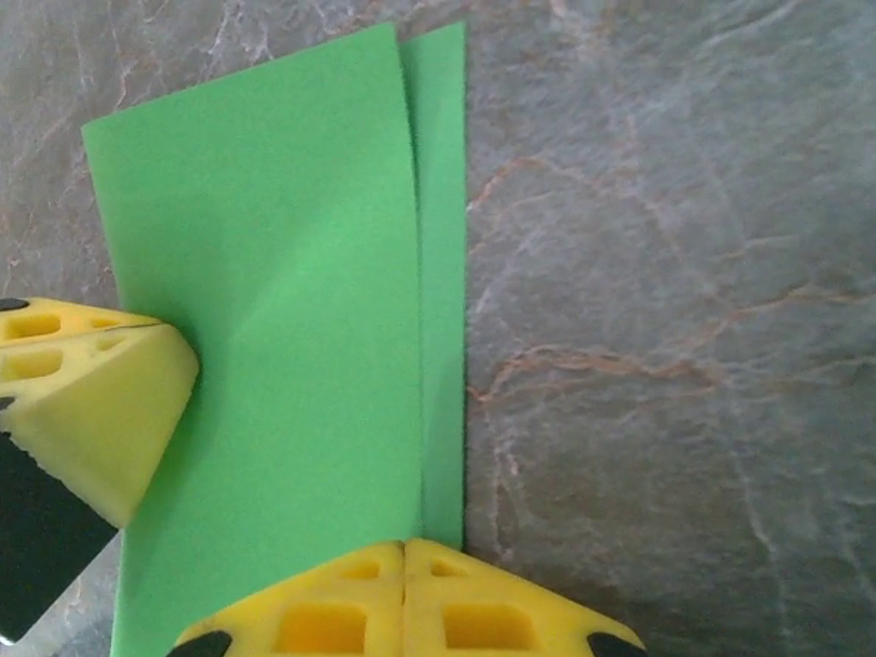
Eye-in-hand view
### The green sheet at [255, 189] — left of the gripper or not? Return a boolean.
true

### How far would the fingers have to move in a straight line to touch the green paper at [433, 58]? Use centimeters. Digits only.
7.9

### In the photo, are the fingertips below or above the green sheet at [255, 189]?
below

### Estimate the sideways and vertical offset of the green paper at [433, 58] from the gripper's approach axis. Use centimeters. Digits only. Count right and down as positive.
(0.3, -7.4)

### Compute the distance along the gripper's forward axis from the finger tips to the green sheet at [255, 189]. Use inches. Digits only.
1.9

